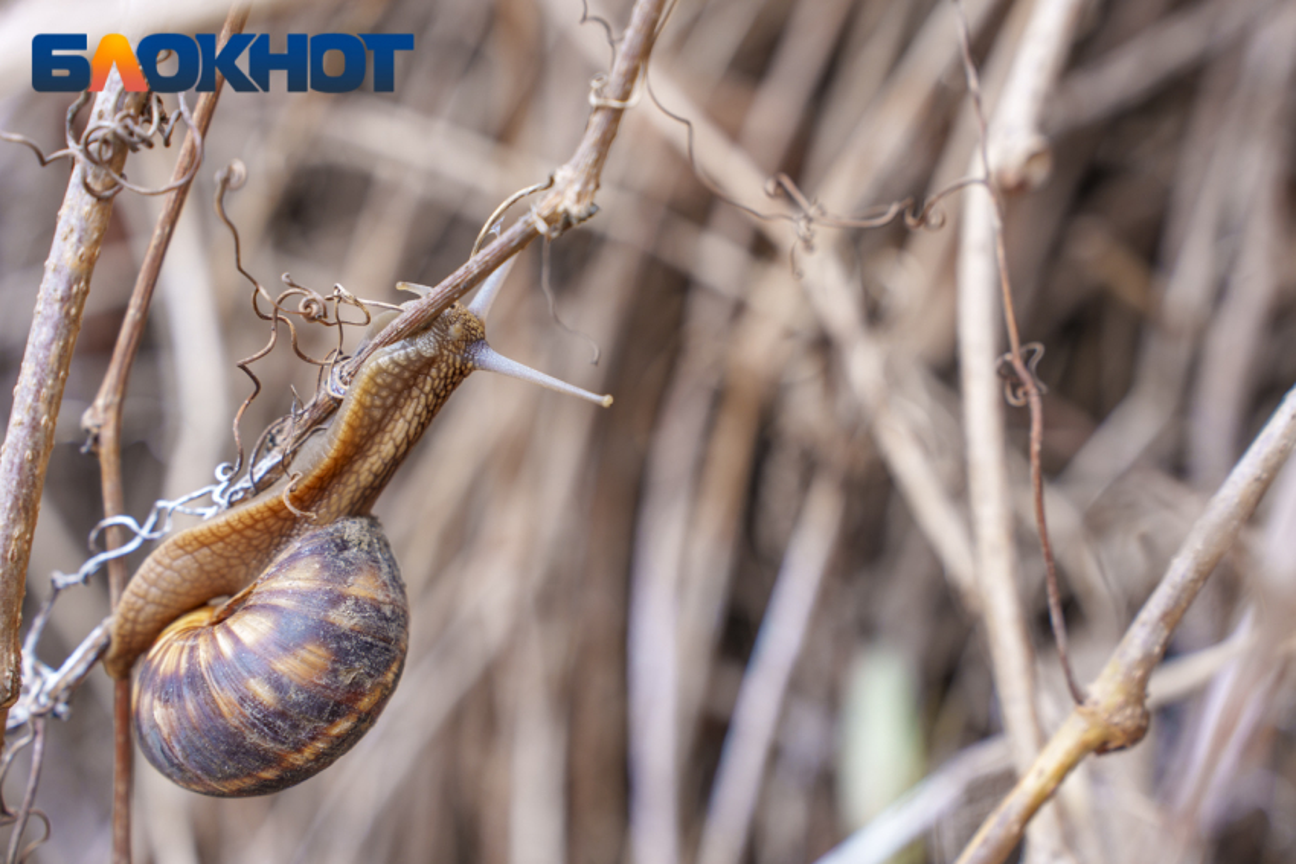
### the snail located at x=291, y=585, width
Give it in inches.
0.9in

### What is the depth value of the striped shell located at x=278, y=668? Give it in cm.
8.2cm

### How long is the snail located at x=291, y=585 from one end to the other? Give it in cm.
5.7cm

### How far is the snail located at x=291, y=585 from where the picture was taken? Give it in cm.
8.5cm

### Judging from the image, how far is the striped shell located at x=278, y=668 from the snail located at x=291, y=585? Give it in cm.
0.8cm

